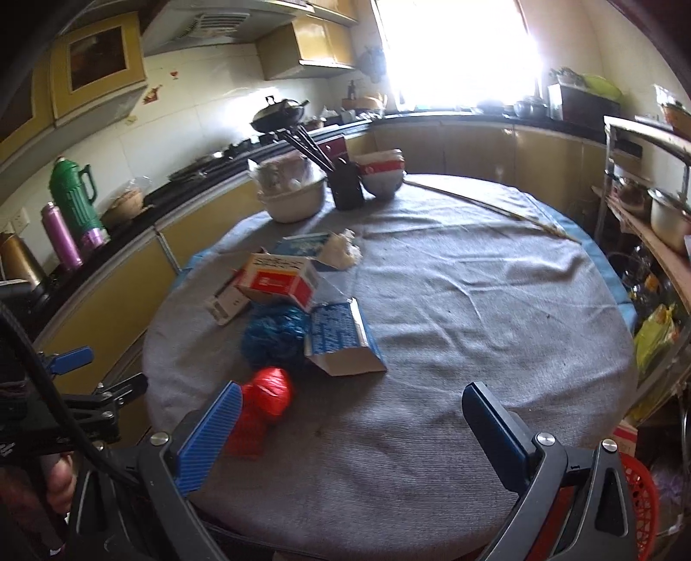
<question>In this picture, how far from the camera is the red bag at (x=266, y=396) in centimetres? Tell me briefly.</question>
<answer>About 19.3 cm.</answer>
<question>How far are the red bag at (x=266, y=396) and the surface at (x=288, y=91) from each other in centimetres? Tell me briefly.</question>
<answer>I'd say 200.7 cm.</answer>
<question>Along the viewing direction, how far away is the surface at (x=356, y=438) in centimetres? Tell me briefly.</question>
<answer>Approximately 20.1 cm.</answer>
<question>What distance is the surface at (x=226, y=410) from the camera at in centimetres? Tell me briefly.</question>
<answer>It's roughly 9.6 cm from the lens.</answer>
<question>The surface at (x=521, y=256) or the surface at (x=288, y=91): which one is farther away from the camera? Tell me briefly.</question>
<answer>The surface at (x=288, y=91) is deeper.</answer>
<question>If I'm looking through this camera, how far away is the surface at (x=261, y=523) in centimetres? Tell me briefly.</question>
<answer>Somewhere near 15.1 cm.</answer>
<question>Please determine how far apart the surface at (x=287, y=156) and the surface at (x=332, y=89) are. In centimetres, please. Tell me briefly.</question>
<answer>The distance is about 184.7 cm.</answer>
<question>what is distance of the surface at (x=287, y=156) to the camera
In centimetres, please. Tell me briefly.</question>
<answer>53.4 cm from the camera.</answer>
